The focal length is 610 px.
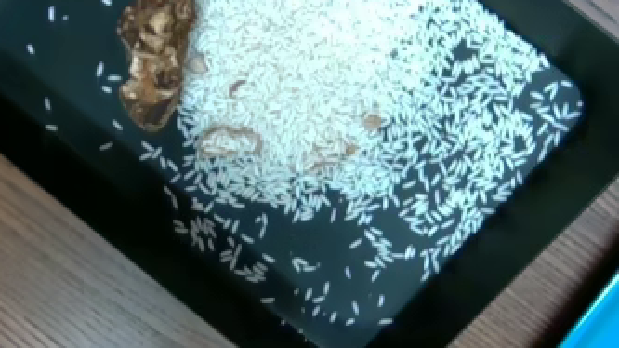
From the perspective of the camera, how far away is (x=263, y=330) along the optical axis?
28.4cm

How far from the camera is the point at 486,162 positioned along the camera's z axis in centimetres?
28.4

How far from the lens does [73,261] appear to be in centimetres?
29.4

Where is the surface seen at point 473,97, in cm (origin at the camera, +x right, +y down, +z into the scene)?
(6.9, -3.3, 28.0)

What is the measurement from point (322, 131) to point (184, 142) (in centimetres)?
6.4

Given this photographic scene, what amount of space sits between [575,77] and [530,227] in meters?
0.067

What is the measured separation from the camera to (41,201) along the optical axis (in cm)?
29.0

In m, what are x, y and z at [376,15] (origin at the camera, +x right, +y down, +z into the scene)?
(0.028, -0.069, 0.274)

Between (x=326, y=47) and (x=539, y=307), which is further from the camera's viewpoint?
(x=539, y=307)

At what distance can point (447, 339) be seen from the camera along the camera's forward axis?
0.259m

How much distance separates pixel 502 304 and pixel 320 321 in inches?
3.30

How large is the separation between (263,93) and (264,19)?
0.033 metres

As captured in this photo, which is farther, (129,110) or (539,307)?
(539,307)

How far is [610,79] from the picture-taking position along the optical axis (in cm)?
25.9

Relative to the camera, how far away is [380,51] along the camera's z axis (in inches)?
10.87

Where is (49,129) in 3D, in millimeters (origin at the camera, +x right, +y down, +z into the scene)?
(-128, -22, 281)

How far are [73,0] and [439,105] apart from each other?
175mm

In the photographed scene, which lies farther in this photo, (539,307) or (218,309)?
(539,307)

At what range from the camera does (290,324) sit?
296 millimetres

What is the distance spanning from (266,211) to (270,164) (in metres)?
0.022

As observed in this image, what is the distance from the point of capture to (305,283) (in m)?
0.293
